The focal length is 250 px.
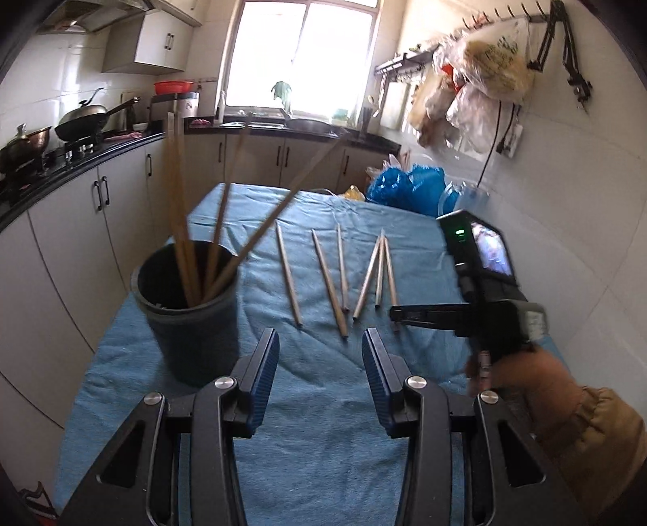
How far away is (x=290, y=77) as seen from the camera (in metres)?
1.542

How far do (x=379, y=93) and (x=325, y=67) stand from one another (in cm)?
50.8

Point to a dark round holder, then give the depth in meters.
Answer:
(189, 320), 0.138 meters

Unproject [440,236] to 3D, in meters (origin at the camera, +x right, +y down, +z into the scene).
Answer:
(0.297, -0.085, 0.569)

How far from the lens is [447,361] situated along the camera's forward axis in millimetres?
259

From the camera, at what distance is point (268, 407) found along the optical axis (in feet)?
0.605

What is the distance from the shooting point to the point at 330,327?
277 mm

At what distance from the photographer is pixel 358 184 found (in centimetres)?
151.5

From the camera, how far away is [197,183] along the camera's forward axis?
4.674ft

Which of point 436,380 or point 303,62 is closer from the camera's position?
point 436,380

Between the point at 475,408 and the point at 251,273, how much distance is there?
30.1cm

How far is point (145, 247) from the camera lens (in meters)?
1.156

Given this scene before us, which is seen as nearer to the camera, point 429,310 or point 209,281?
point 209,281

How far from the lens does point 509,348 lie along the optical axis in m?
0.143

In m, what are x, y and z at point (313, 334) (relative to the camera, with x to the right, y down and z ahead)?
(-0.009, 0.069, 0.263)

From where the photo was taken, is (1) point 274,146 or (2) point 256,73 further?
(2) point 256,73

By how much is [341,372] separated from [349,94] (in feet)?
6.888

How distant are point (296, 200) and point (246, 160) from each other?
3.432ft
